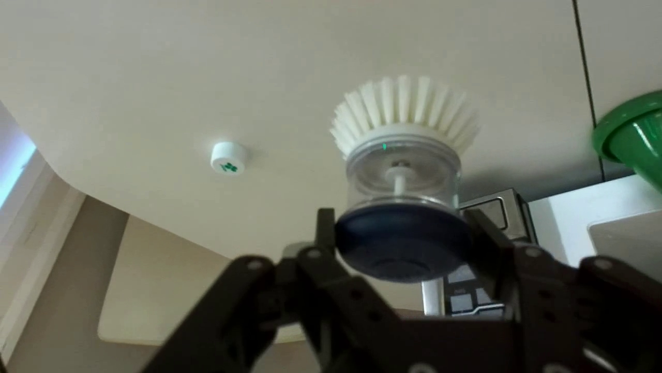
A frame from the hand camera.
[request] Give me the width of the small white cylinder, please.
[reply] 3.1 cm
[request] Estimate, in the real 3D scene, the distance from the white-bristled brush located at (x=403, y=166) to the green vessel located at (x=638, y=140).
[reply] 20.5 cm
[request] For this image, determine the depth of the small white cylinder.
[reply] 31.8 cm
